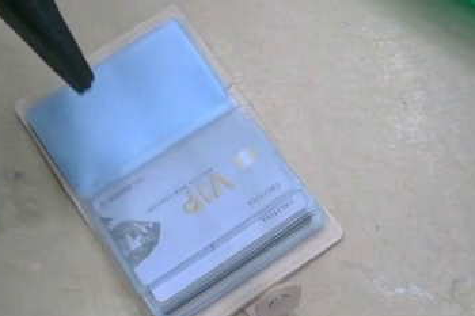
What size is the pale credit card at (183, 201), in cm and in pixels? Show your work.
Real span ≈ 9.1 cm
Edge pixels: (115, 246), (271, 145)
Apparent span = √((271 - 115)² + (246 - 145)²) = 186 px
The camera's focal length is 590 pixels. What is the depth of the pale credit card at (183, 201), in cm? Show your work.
Depth = focal length × real span / apparent span = 590 × 9.1 / 186 = 28.9 cm
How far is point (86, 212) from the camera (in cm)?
29.9
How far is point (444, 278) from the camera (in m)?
0.295
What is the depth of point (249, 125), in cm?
30.0
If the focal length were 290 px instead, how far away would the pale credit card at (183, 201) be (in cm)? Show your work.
Depth = focal length × real span / apparent span = 290 × 9.1 / 186 = 14.2 cm
